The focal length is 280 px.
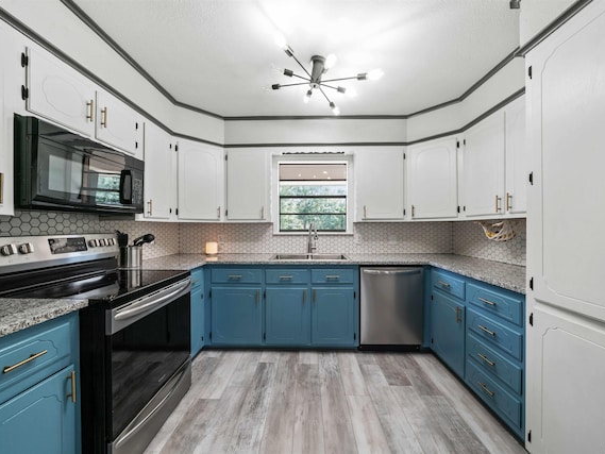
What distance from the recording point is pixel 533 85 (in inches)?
56.9

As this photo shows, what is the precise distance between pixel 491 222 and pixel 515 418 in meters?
1.64

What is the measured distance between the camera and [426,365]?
259 centimetres

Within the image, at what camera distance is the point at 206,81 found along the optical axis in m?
2.55

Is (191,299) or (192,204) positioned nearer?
(191,299)

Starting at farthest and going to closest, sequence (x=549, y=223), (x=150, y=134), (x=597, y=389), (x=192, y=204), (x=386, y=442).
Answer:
(x=192, y=204)
(x=150, y=134)
(x=386, y=442)
(x=549, y=223)
(x=597, y=389)

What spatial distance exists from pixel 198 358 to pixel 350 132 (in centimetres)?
288

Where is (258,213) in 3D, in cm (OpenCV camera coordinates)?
(-50, -16, 325)

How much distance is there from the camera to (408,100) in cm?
289

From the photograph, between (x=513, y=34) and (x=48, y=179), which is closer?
(x=48, y=179)

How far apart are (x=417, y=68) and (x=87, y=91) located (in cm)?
239

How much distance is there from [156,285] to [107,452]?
80 centimetres

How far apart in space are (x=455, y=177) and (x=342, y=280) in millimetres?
1522

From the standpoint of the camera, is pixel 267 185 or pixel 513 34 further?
pixel 267 185

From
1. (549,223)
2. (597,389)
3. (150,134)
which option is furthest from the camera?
(150,134)

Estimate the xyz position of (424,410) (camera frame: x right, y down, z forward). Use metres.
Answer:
(0.83, 1.25, 1.93)

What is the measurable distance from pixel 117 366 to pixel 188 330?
0.84 metres

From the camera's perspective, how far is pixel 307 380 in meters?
2.32

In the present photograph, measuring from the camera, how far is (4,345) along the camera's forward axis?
0.94 meters

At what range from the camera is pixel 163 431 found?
5.70ft

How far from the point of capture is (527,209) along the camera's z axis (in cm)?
150

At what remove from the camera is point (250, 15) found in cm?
176

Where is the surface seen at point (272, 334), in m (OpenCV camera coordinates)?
(-0.30, 1.08, 2.85)
